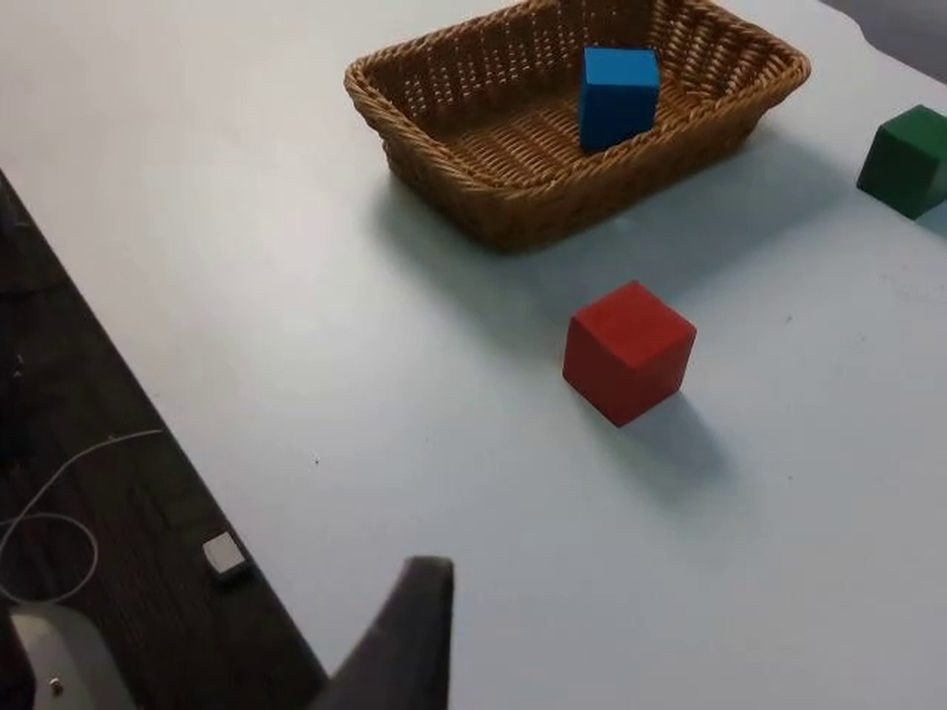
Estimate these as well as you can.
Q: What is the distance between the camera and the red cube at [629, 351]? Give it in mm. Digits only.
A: 466
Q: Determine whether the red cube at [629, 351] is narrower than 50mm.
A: no
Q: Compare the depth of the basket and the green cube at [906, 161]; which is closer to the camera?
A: basket
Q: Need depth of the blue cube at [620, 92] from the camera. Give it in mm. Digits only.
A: 623
